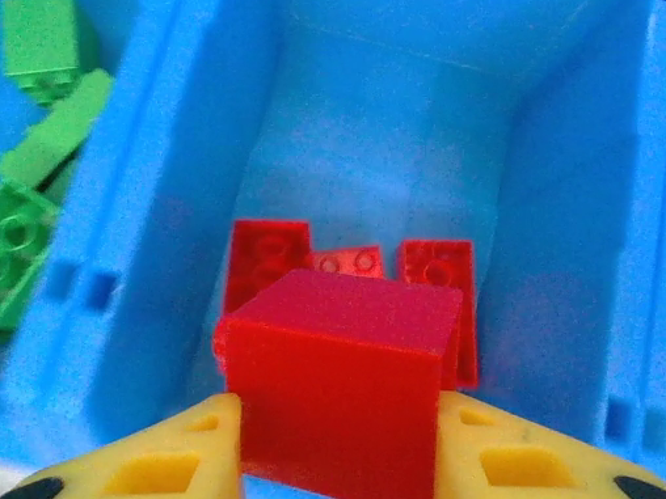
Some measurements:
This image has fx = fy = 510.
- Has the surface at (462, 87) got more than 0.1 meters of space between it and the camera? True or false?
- True
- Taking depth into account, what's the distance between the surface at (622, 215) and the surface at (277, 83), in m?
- Approx. 0.176 meters
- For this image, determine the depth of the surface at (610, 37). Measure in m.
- Approx. 0.180 meters
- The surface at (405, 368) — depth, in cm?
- Approx. 8.1 centimeters
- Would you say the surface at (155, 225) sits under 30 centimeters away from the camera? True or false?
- True
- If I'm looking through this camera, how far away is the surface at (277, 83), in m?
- Approx. 0.260 meters
